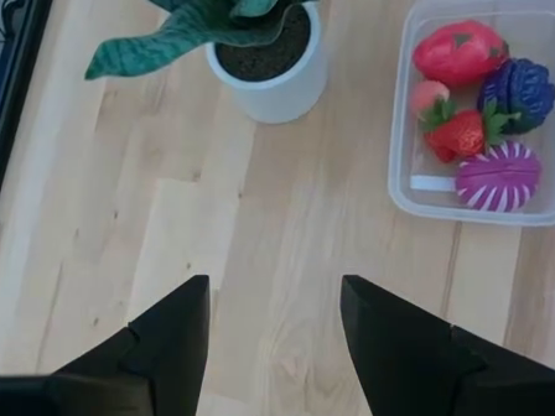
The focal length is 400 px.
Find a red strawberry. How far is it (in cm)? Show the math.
Pixel: (458, 131)
Endpoints: (426, 131), (501, 131)
Size in pixels = 501 - 426 = 75 px
True size ~ 5.3 cm
Depth = focal length * true size / size in pixels = 400 * 5.3 / 75 = 28.3 cm
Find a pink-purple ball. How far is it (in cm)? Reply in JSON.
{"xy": [498, 177], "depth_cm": 28.7}
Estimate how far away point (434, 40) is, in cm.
30.9
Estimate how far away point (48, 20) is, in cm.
49.4
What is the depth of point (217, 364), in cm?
37.2
